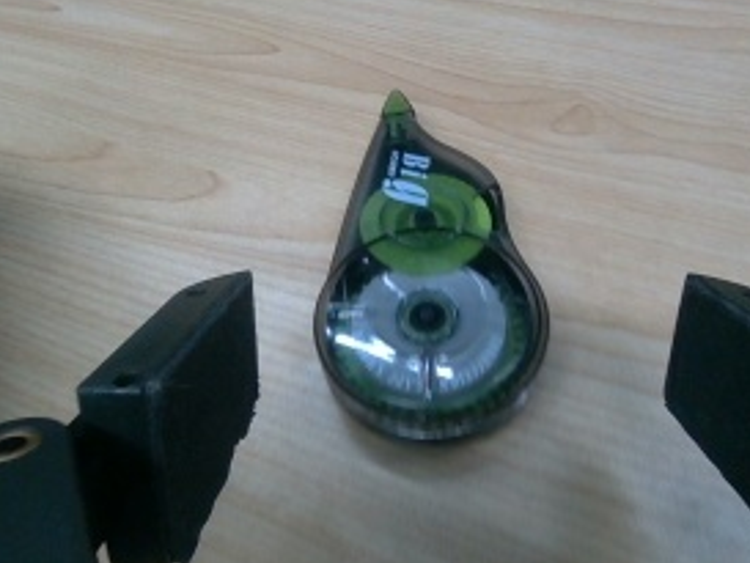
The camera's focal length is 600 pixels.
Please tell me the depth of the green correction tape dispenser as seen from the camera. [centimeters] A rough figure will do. 13
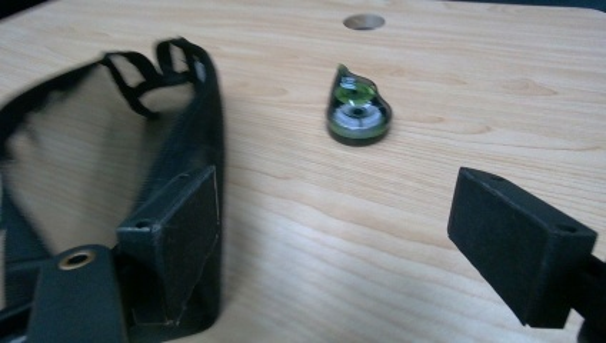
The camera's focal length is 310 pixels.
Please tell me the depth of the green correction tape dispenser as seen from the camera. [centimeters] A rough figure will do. 23
